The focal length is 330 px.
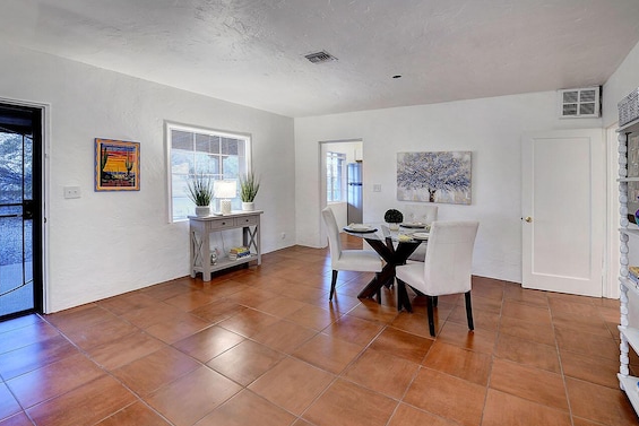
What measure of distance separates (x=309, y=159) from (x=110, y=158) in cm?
325

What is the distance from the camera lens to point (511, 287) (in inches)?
156

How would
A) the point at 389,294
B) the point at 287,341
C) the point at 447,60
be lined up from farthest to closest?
the point at 389,294 > the point at 447,60 > the point at 287,341

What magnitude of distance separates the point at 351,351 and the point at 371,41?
8.08 ft

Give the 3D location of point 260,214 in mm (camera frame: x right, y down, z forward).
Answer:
(-921, 25, 5124)

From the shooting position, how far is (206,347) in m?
2.50

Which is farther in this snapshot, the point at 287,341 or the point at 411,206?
the point at 411,206

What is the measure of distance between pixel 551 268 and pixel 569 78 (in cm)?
211

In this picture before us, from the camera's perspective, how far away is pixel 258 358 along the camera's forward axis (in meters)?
2.33

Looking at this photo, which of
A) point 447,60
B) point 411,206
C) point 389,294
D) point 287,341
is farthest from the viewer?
point 411,206

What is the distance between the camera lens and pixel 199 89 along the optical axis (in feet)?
13.8

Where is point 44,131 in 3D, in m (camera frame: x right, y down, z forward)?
(-2.58, -0.76, 3.10)

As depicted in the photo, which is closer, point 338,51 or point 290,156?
point 338,51

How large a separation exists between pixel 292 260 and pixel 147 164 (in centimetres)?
246

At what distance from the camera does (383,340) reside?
2582mm

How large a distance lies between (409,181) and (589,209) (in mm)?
2146

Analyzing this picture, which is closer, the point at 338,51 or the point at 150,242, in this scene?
the point at 338,51

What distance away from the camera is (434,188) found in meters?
4.72

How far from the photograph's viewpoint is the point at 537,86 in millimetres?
3830

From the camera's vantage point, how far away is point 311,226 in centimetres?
612

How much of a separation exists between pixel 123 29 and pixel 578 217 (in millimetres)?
4770

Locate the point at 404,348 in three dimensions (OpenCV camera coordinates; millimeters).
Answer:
(651, 1043, 2460)

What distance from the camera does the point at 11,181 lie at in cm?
308
